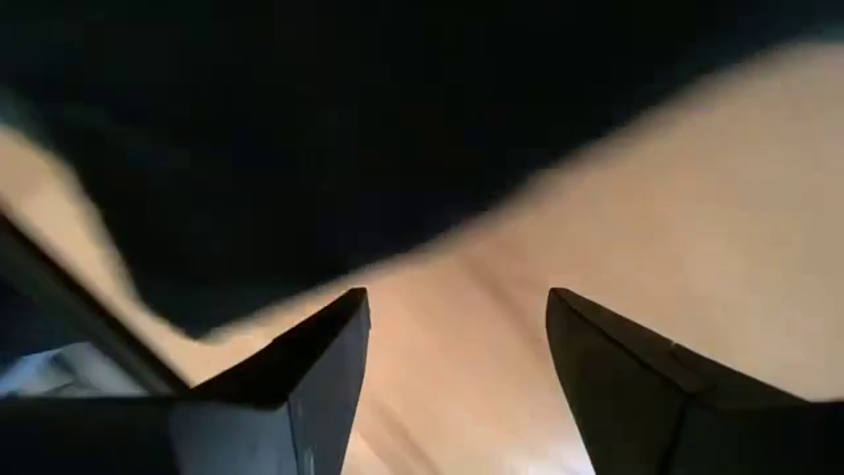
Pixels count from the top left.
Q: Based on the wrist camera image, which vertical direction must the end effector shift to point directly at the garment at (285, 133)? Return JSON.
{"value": "up"}

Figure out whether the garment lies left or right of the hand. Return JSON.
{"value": "left"}

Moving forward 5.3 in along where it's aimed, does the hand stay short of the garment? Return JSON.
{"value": false}

